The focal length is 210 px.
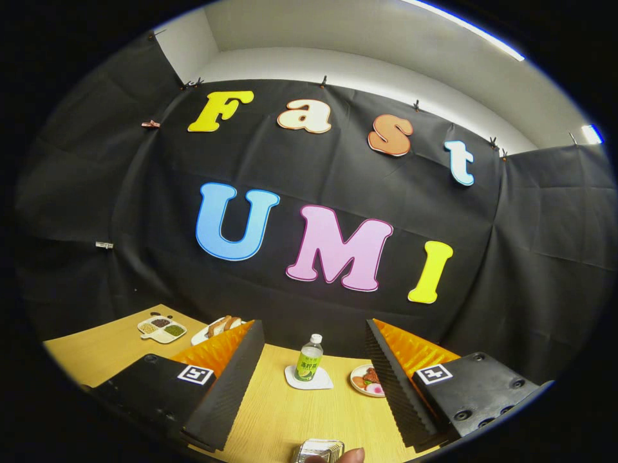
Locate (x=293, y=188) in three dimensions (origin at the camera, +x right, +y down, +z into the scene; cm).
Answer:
(-6.1, -19.1, 79.2)

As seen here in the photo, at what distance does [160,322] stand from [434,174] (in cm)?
134.2

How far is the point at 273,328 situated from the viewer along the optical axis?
2.508 ft

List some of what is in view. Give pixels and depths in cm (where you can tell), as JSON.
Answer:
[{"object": "white coaster", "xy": [314, 382], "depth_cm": 46.0}, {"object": "wooden table", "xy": [288, 418]}, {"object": "green bottle", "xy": [309, 357], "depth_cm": 45.4}]

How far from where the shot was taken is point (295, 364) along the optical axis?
57.1 centimetres

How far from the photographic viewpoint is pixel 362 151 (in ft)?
2.615

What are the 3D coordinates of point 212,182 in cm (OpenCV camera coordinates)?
(-41.0, -24.1, 80.7)

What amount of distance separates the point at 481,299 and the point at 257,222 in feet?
3.803

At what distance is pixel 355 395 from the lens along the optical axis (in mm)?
410

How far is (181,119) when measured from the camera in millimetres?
836

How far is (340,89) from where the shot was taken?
0.813m

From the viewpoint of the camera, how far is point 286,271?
2.541 ft

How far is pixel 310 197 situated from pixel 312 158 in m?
0.189

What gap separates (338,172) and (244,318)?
30.44 inches

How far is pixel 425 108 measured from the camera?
0.814 meters
